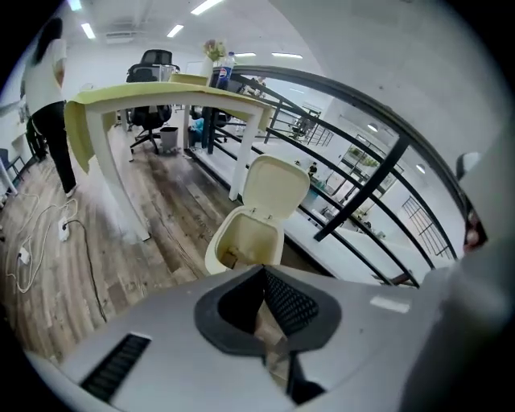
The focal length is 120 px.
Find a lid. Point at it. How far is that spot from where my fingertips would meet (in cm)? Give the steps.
Where the fingertips would meet: at (267, 261), depth ≈ 11.0 cm
Lid: at (276, 187), depth ≈ 37.4 cm
Ahead = object depth − fingertip depth = 37.4 − 11.0 = 26.4 cm
Right of the fingertips ≈ 4.5 cm
Down from the fingertips ≈ -10.8 cm
Total distance = √(ahead² + right² + down²) = √(26.4² + 4.5² + (-10.8)²) = 28.9 cm
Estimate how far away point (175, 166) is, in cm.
112.8
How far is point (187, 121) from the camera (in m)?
1.189
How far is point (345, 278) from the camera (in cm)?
71.6
